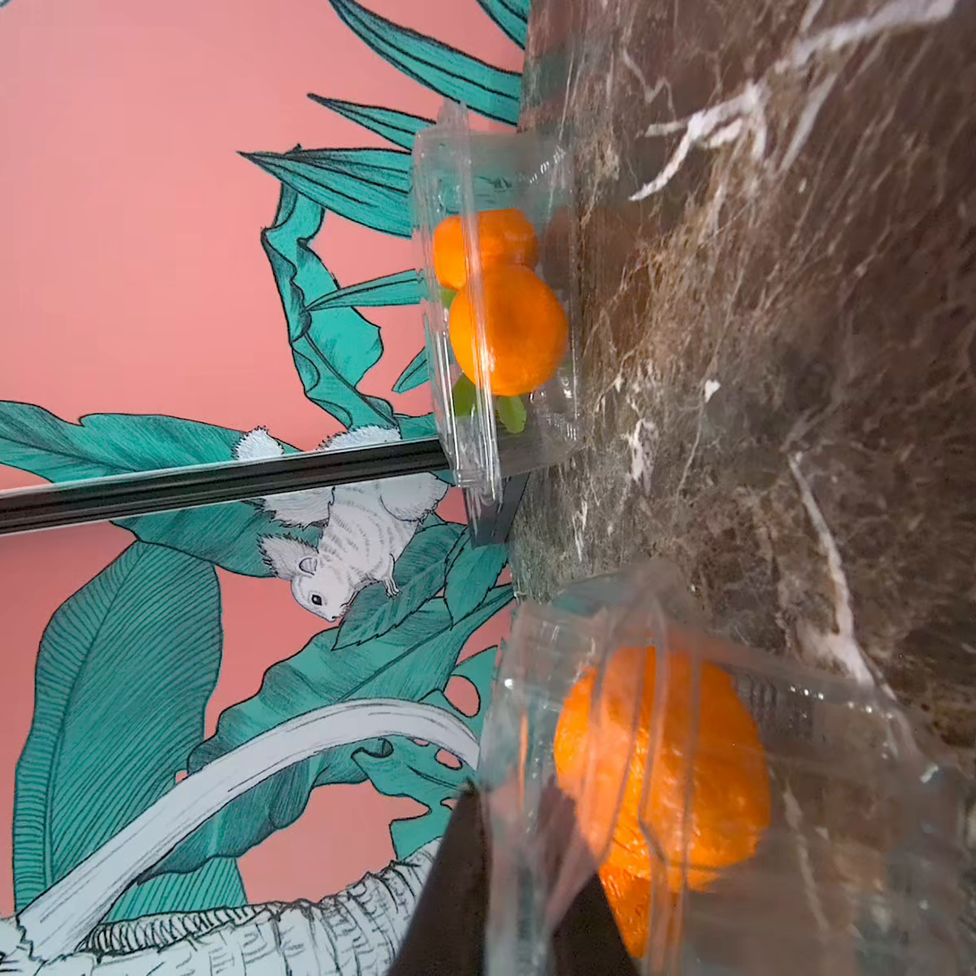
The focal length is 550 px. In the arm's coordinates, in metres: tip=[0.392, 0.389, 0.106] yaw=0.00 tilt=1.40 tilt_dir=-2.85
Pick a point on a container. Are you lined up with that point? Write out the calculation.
Container: pixel (858, 804)
Where the gripper would land if lowered straight down: (963, 722)
Gap right in the picture ≈ 0.000 m
Gap up in the picture ≈ -0.035 m
Picture right, in the arm's axes = (cos(yaw), sin(yaw)) = (cos(0.00), sin(0.00)) = (1.000, 0.000)
Picture up, in the arm's axes = (-sin(yaw), cos(yaw)) = (0.000, 1.000)
Move = gap right × picture right + gap up × picture up = 0.000 × (1.000, 0.000) + (-0.035) × (0.000, 1.000) = (0.000, -0.035) m
New position = tip + move = (0.392, 0.389) + (0.000, -0.035) = (0.392, 0.354) m
Length of the move = √(0.000² + (-0.035)²) = 0.035 m
Lined up (within 0.02 m)? 0.035 ≥ 0.02, so no
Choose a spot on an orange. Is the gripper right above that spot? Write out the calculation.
Orange: pixel (522, 316)
Where the gripper would land if lowered straight down: (963, 722)
Gap right in the picture ≈ -0.218 m
Gap up in the picture ≈ -0.020 m (measured parallel to the ground, though from here the point appears above the landing spot)
Picture right, in the arm's axes = (cos(yaw), sin(yaw)) = (cos(0.00), sin(0.00)) = (1.000, 0.000)
Picture up, in the arm's axes = (-sin(yaw), cos(yaw)) = (0.000, 1.000)
Move = gap right × picture right + gap up × picture up = -0.218 × (1.000, 0.000) + (-0.020) × (0.000, 1.000) = (-0.218, -0.020) m
New position = tip + move = (0.392, 0.389) + (-0.218, -0.020) = (0.174, 0.369) m
Length of the move = √((-0.218)² + (-0.020)²) = 0.219 m
Lined up (within 0.02 m)? 0.219 ≥ 0.02, so no
